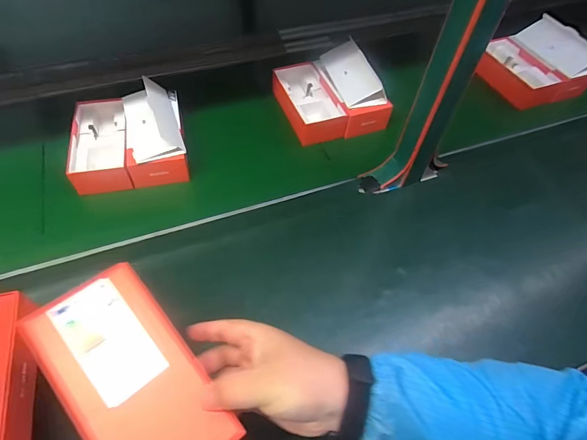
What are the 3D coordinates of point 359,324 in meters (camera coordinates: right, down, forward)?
(0.093, 0.148, 0.531)

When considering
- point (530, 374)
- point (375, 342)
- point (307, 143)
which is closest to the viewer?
point (530, 374)

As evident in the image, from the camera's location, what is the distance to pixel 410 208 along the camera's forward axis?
646 mm

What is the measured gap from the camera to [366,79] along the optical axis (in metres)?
0.708

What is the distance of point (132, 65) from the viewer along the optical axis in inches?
33.27

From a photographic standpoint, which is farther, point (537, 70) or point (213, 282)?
point (537, 70)

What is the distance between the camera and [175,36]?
4.417ft

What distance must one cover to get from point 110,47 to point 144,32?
0.420 ft

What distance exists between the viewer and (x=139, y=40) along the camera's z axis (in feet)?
4.305

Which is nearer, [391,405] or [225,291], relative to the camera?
[391,405]

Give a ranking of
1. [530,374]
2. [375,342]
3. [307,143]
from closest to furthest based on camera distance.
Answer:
[530,374]
[375,342]
[307,143]

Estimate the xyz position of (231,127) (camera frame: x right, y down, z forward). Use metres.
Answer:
(-0.130, -0.194, 0.790)

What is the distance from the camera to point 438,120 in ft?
1.805

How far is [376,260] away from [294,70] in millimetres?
452

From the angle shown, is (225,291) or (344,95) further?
(344,95)

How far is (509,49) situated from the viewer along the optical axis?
0.882 m

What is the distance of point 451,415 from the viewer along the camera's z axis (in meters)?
0.304

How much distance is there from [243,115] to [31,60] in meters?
0.865

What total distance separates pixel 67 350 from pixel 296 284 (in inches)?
12.68

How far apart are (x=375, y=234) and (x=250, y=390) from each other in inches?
14.69

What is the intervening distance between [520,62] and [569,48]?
0.291 feet

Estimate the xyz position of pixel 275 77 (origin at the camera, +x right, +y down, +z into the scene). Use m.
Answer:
(-0.036, -0.290, 0.767)

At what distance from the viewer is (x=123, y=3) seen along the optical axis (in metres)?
1.239
